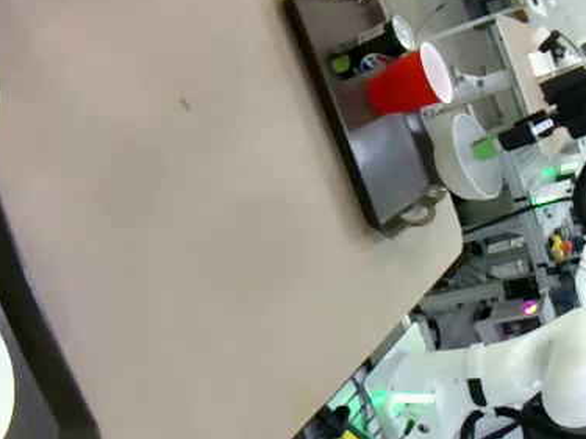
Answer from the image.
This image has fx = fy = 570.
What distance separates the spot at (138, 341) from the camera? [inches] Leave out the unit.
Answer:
19.3
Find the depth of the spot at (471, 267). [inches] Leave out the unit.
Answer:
118.0
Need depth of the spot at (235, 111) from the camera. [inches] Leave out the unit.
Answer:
27.3
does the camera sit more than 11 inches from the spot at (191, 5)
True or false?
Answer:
True
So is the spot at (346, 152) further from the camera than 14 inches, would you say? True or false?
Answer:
True
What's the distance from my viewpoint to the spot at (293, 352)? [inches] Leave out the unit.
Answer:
26.2
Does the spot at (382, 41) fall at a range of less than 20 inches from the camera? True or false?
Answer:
False
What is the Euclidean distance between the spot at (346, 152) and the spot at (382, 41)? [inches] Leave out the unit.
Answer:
6.7
